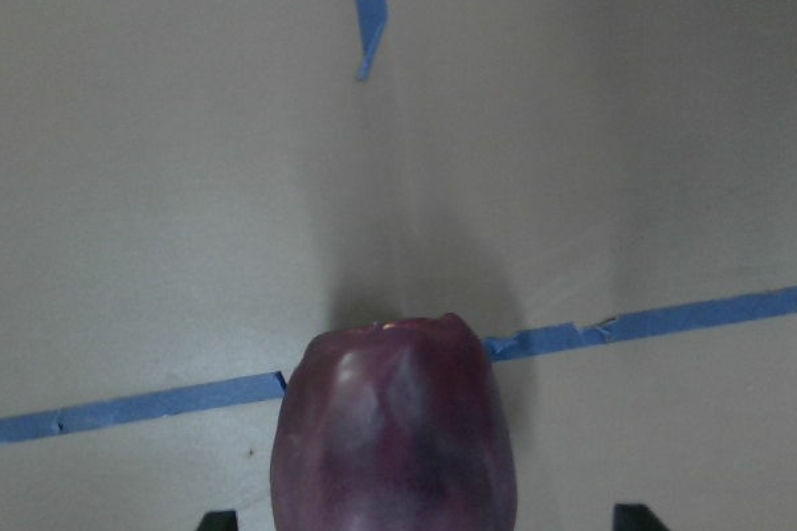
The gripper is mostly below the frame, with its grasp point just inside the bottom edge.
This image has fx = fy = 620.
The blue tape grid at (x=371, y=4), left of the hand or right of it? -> Left.
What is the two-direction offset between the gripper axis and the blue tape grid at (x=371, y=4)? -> 14 mm to the left, 149 mm up.
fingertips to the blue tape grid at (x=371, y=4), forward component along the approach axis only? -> Roughly 58 mm.
